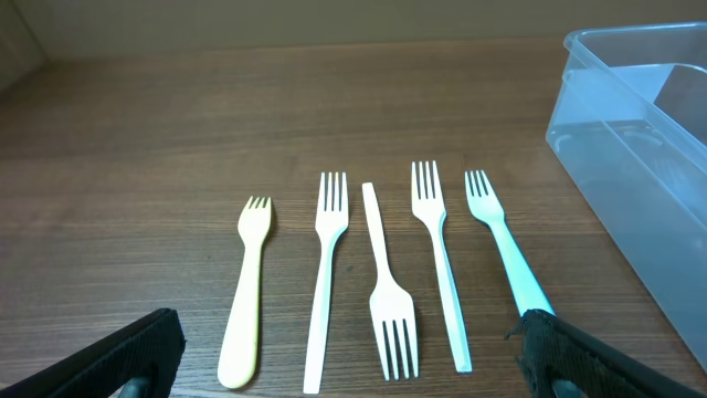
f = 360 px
**How far must the arm move sideways so the gripper is aligned with the pale utensil handle at column 531, row 300?
Options: 12 centimeters to the left | 12 centimeters to the right**
12 centimeters to the right

**Where along the depth axis is the fork container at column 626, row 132, counting from the camera?
Options: 14 centimeters | 24 centimeters | 4 centimeters | 8 centimeters**
24 centimeters

**how far till the fingertips are even with the white fork at column 428, row 202
Options: 20 centimeters | 31 centimeters**
20 centimeters

